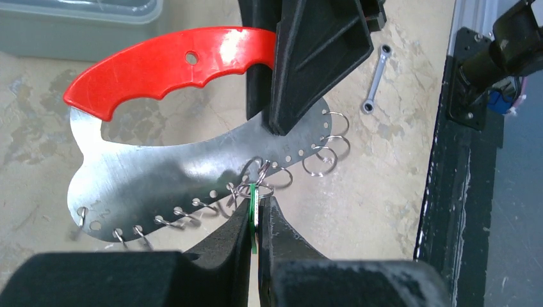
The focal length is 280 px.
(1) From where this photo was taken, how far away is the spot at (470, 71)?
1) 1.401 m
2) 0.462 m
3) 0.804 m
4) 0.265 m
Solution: 2)
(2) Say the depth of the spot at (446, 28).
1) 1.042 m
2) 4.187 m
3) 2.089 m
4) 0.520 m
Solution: 4)
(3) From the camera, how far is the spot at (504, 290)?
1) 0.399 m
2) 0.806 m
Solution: 1)
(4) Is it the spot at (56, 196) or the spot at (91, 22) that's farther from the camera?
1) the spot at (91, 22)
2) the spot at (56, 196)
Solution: 2)
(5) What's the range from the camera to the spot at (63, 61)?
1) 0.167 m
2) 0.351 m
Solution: 2)
